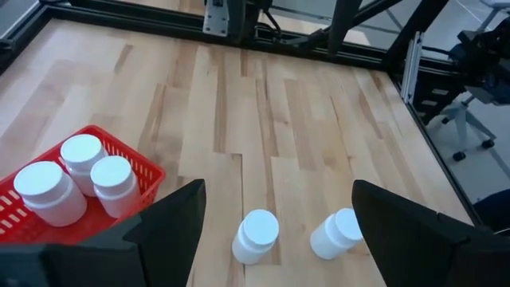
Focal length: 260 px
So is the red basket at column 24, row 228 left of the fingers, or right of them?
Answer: left
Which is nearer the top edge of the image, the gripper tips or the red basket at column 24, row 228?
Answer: the gripper tips
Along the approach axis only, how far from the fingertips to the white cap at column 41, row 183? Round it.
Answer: 11 cm
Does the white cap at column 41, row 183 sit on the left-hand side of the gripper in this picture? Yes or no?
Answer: yes
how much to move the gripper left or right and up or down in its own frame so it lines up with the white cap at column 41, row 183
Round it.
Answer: left 20 cm, then down 5 cm
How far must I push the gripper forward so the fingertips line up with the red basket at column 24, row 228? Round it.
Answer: 12 cm
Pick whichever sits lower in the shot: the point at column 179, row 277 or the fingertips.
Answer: the point at column 179, row 277
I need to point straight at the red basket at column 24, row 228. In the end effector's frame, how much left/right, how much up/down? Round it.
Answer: left 25 cm, then down 12 cm
